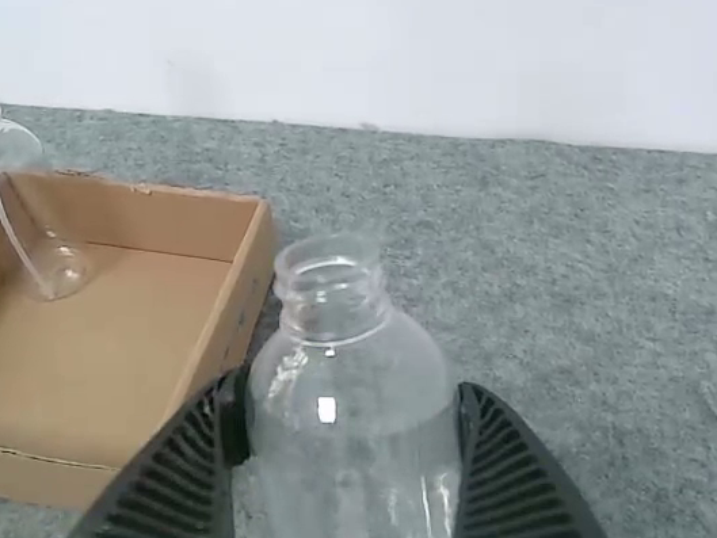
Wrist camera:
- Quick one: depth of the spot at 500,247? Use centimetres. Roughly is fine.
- 37 cm
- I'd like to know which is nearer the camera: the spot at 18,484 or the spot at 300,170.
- The spot at 18,484
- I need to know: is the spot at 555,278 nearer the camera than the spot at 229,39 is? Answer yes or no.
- Yes
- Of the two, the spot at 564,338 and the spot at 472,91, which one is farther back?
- The spot at 472,91
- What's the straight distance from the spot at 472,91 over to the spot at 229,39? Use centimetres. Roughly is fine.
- 18 cm
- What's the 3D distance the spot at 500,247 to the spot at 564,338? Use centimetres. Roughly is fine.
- 7 cm
